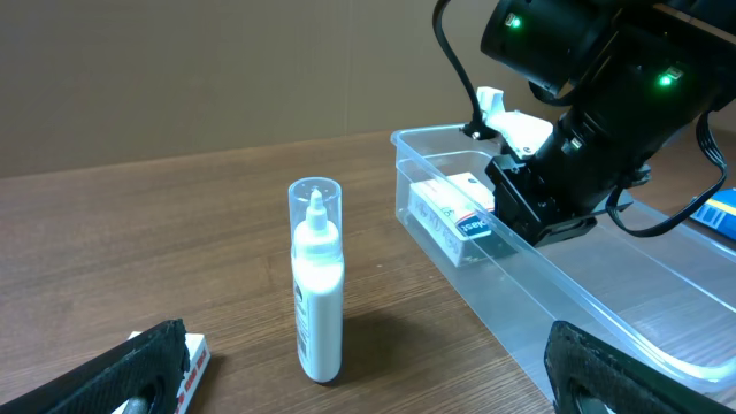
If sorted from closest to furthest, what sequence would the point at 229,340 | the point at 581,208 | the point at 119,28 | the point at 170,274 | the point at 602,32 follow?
the point at 602,32 < the point at 581,208 < the point at 229,340 < the point at 170,274 < the point at 119,28

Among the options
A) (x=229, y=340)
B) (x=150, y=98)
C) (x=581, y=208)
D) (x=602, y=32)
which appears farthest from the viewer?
(x=150, y=98)

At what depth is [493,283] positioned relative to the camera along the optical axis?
0.925ft

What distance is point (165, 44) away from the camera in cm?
47.4

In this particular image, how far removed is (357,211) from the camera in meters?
0.444

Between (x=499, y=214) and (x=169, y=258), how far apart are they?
0.306 meters

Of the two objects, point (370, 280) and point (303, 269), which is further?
point (370, 280)

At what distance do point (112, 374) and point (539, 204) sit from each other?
252 mm

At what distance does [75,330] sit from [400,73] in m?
0.548

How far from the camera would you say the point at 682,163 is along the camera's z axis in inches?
23.85

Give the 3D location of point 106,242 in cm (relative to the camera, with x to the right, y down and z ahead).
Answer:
(-26.7, 3.5, 37.7)

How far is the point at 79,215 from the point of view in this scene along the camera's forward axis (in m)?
0.414

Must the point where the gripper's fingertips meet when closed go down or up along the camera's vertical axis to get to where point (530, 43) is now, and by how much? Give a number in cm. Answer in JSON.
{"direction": "up", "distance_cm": 12.9}

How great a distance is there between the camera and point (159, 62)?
0.482 m

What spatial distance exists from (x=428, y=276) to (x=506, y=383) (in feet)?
0.381

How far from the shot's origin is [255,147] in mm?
589

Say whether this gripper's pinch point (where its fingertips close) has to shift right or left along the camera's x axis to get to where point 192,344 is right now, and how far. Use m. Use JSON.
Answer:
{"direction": "left", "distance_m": 0.116}

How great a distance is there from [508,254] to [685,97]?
13.0 cm

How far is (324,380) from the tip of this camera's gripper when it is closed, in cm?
18.3

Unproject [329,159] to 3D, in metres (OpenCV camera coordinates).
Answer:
(-0.058, -0.074, 0.563)

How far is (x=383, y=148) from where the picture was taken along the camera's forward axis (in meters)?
0.605

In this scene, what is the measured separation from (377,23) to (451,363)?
49.6 cm

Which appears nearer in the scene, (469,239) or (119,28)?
(469,239)

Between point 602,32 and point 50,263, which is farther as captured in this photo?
point 50,263

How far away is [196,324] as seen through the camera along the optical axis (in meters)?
0.294

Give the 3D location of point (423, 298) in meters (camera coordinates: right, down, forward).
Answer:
(0.049, 0.080, 0.330)

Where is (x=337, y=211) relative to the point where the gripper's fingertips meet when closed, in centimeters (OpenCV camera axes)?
(-1.6, -3.2, 11.4)
